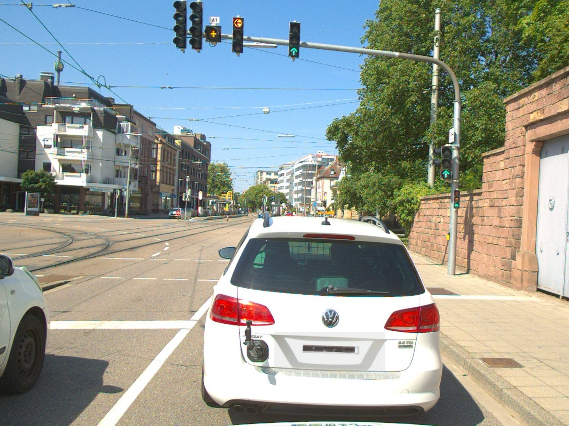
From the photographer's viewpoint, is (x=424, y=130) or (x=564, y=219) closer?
(x=564, y=219)

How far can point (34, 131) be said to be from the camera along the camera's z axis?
71.2m

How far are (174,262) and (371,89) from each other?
12.7 meters

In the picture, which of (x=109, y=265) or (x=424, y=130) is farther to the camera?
(x=424, y=130)

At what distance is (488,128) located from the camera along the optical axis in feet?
67.7

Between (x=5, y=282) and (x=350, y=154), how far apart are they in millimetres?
25554

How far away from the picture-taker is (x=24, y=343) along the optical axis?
4738mm

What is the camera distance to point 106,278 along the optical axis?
12138 millimetres

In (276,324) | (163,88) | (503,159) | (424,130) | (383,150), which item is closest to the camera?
(276,324)

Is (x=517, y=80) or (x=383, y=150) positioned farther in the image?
(x=383, y=150)

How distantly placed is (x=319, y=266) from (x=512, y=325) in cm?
469

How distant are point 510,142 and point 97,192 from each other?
219 feet

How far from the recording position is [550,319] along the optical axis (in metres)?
7.89

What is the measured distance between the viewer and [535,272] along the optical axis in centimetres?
1123

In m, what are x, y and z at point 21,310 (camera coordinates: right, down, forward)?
(-2.02, 0.72, 4.50)

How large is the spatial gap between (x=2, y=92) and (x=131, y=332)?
73.2 m

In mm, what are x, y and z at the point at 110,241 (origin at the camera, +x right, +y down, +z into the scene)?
(-7422, 1155, 24888)

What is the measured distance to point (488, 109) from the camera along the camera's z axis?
19.5 m

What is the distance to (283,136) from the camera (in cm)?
5794

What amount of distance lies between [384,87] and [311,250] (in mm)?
24794

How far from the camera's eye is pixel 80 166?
76010mm

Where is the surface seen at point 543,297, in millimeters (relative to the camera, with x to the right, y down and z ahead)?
(4709, 1467, 10266)

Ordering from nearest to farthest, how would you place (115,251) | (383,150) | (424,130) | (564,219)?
(564,219)
(115,251)
(424,130)
(383,150)
